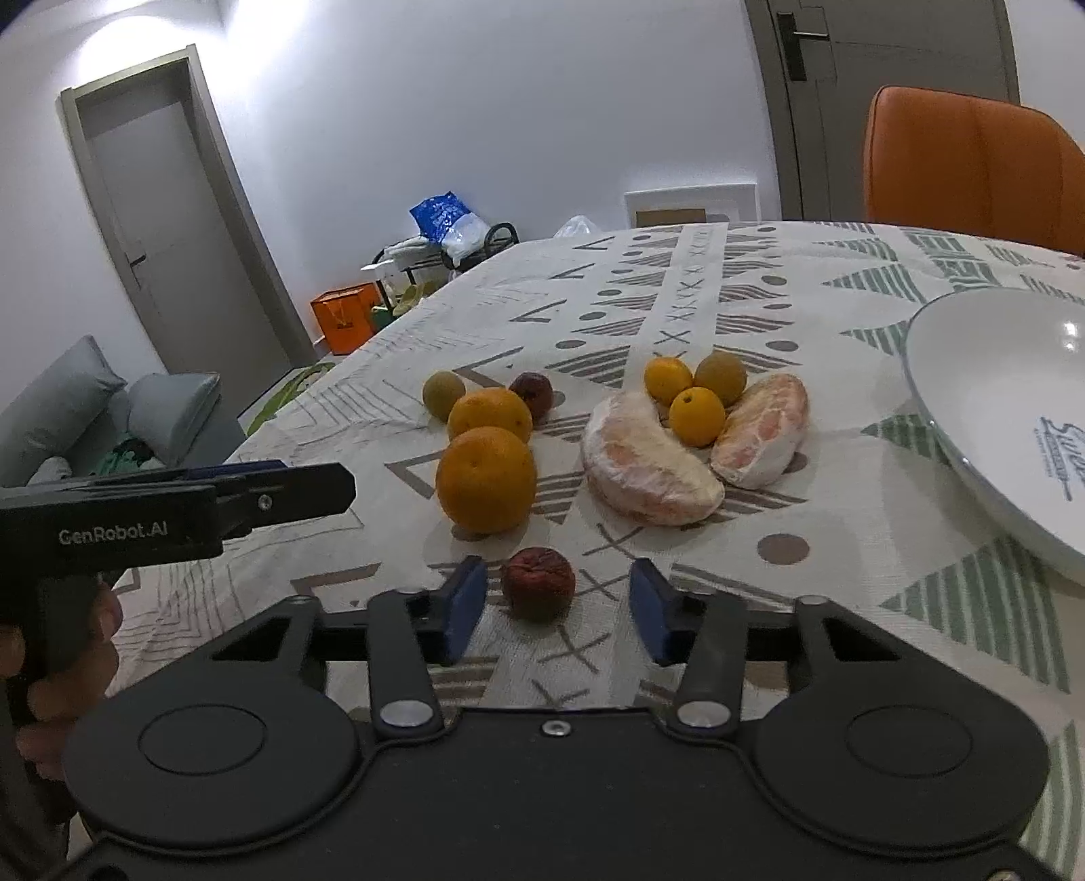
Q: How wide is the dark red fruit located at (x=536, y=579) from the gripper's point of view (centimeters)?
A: Maybe 2.4 centimeters.
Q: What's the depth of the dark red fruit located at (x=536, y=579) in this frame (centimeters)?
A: The dark red fruit located at (x=536, y=579) sits about 16.1 centimeters away.
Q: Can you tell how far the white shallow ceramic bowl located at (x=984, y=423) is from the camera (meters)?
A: Roughly 0.165 meters.
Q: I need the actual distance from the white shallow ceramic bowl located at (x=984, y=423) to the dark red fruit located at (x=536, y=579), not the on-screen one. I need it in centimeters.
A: Around 20.4 centimeters, point to point.
